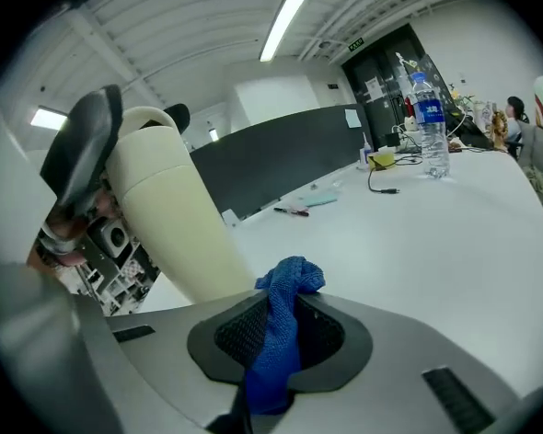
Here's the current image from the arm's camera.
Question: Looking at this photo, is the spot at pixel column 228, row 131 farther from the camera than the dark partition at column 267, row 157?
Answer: yes

